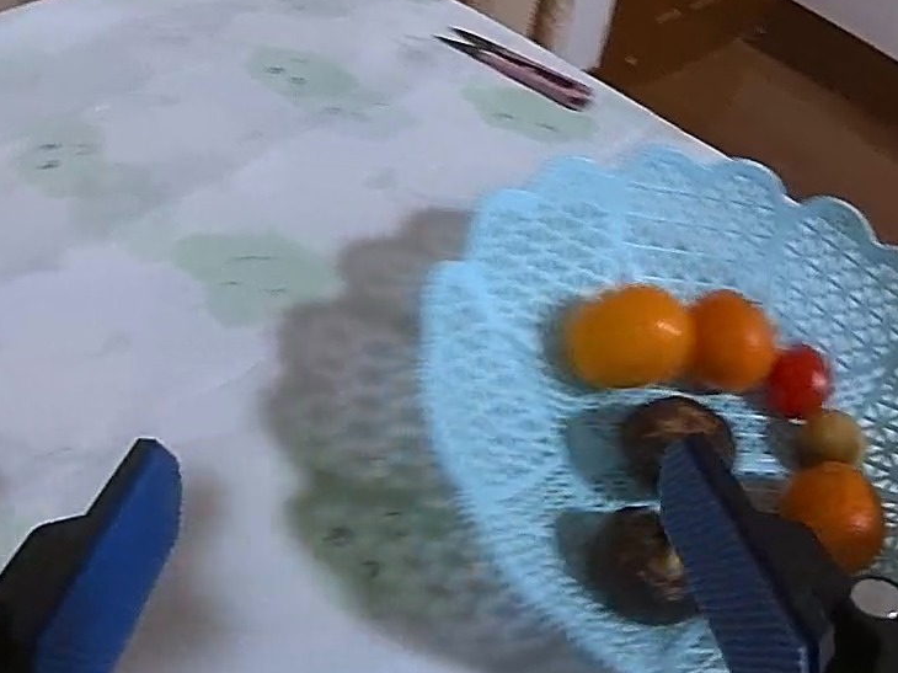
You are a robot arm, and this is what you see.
Prompt: To have a horizontal scan of the image reach the red tomato at (800,379) before the small orange at (629,335), should it begin at the right or left edge?
Response: right

Prompt: If the arm was aimed at the red tomato at (800,379) but stopped at the small orange at (629,335), on which side of its target did it miss, left or right?
Response: left

Prompt: If the picture were flipped upside down, would the red tomato at (800,379) be above the large orange at (834,501)?
Response: no

